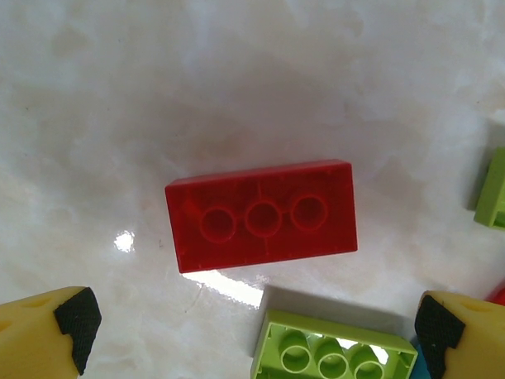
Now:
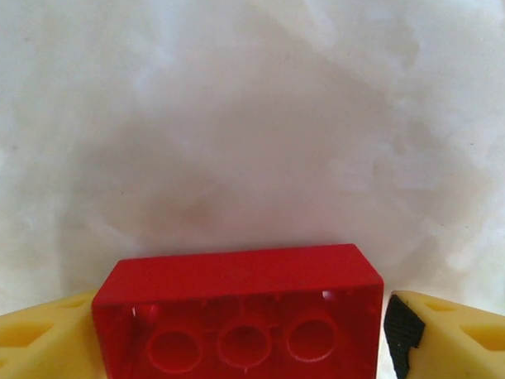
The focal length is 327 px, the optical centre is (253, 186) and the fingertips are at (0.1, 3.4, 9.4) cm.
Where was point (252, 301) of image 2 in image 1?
[267, 188]
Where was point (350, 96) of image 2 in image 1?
[321, 60]
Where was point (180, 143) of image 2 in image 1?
[214, 100]
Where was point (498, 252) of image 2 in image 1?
[447, 165]
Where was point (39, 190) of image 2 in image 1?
[122, 138]
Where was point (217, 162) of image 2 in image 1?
[238, 111]
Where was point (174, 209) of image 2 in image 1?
[211, 145]
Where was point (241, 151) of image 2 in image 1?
[253, 103]
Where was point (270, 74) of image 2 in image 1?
[268, 51]
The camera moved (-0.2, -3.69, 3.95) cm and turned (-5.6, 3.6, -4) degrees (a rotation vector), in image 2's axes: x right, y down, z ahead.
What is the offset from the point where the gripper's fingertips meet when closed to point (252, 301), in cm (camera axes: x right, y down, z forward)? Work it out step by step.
In image 1: (267, 188)
Lens distortion: small
With the camera's turn undone = (267, 188) rotated by (5.6, -3.6, 4) degrees = (247, 156)
Disparity in y = 156 - 301 = -145 px
Pixels from centre = 156 - 186 = -30 px
Depth = (focal length · move down - pixels from centre · move ahead) / disparity = (327 · (-3.69) - (-30) · 3.95) / (-145) = (-1206.63 - (-118.5)) / (-145) = -1088.13 / (-145) = 7.5 cm
Right of the camera = (x - centre x) · depth / focal length = (252 - 253) · 7.5 / 327 = 0.0 cm
Down from the camera = (y - centre y) · depth / focal length = (301 - 186) · 7.5 / 327 = 2.6 cm
Offset = (right, down, depth) - fingertips = (0.0, 2.6, 7.5) - (0.1, 3.4, 9.4) = (-0.1, -0.8, -1.9) cm
Between the fingers? maybe
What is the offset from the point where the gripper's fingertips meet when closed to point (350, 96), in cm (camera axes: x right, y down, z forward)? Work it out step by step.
In image 1: (321, 60)
Lens distortion: small
With the camera's turn undone = (321, 60) rotated by (5.6, -3.6, 4) degrees = (312, 28)
Disparity in y = 28 - 96 = -68 px
Pixels from centre = 28 - 186 = -158 px
Depth = (focal length · move down - pixels from centre · move ahead) / disparity = (327 · (-3.69) - (-158) · 3.95) / (-68) = (-1206.63 - (-624.1)) / (-68) = -582.53 / (-68) = 8.6 cm
Right of the camera = (x - centre x) · depth / focal length = (350 - 253) · 8.6 / 327 = 2.6 cm
Down from the camera = (y - centre y) · depth / focal length = (96 - 186) · 8.6 / 327 = -2.4 cm
Offset = (right, down, depth) - fingertips = (2.6, -2.4, 8.6) - (0.1, 3.4, 9.4) = (2.5, -5.8, -0.8) cm
Between the fingers? no
